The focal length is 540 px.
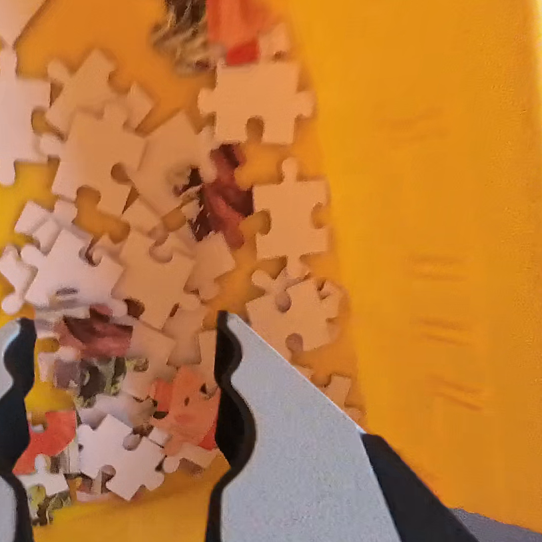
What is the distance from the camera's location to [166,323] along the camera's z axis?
0.24 meters

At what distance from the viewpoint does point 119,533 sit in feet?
0.71

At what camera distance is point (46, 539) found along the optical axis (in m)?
0.21

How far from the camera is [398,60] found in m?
0.21

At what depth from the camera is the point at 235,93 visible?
0.24m

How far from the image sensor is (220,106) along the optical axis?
0.24 m

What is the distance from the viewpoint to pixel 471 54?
0.18 meters

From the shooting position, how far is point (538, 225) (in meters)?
0.18
